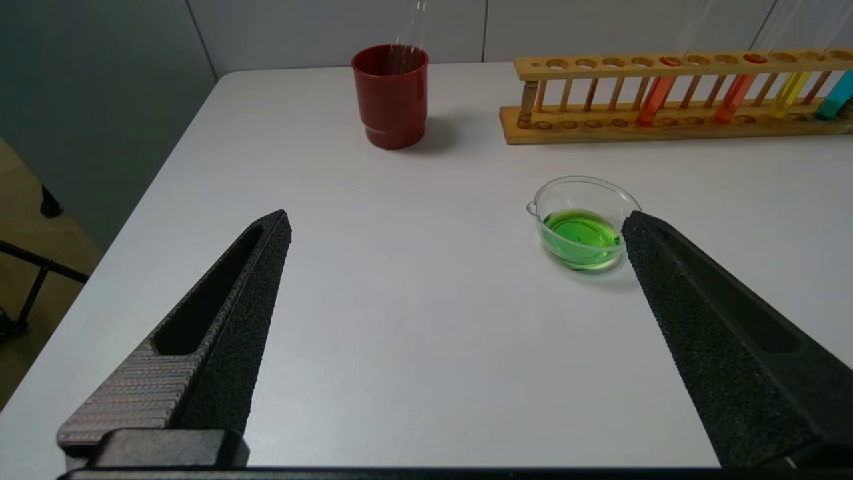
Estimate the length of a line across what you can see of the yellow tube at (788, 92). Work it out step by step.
Physical span ≈ 5.6 cm
Opposite edges: (774, 117), (801, 72)
Span in the image = √((801 − 774)² + (117 − 72)²) = 52 px
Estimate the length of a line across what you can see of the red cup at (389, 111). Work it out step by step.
Physical span ≈ 11.6 cm
Opposite edges: (389, 45), (389, 149)
Span in the image = 149 − 45 = 104 px
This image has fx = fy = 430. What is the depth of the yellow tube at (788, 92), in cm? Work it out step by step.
Distance = focal length × physical span / span in the image = 430 × 5.6 / 52 = 46.3 cm
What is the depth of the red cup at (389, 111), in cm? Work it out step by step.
Distance = focal length × physical span / span in the image = 430 × 11.6 / 104 = 48.0 cm
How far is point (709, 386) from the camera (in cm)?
8.5
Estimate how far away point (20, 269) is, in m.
1.436
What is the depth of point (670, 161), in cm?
46.5
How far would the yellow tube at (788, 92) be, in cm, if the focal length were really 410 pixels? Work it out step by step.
Distance = focal length × physical span / span in the image = 410 × 5.6 / 52 = 44.2 cm
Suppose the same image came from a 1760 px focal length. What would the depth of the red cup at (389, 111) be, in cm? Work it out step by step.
Distance = focal length × physical span / span in the image = 1760 × 11.6 / 104 = 196.3 cm
